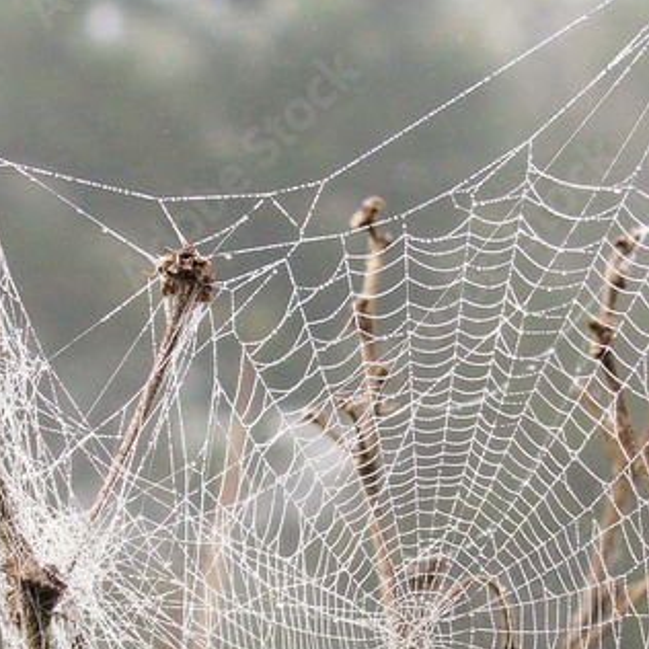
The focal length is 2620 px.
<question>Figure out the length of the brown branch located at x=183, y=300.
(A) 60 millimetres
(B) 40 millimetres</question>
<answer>A</answer>
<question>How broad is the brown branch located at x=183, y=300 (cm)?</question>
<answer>0.3 centimetres</answer>
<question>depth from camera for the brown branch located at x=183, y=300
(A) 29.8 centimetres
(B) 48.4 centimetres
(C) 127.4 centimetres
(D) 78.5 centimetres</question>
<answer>B</answer>
